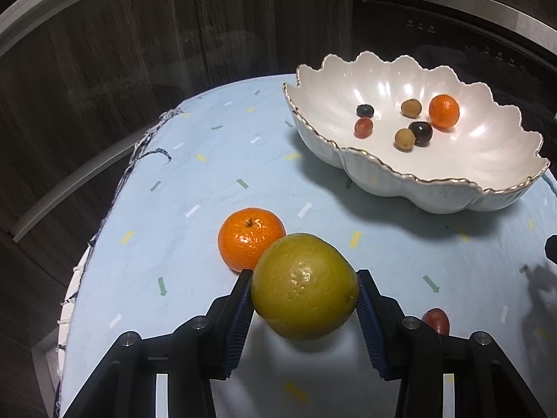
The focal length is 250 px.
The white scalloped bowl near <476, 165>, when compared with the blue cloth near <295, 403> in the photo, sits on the right.
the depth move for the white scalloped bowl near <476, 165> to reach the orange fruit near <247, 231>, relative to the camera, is closer
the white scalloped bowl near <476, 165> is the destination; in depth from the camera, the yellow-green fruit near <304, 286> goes farther
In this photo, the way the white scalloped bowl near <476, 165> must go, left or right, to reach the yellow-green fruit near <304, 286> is left.
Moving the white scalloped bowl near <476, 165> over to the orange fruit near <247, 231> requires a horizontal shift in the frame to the left.
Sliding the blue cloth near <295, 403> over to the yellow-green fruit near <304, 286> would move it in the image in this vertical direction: up.
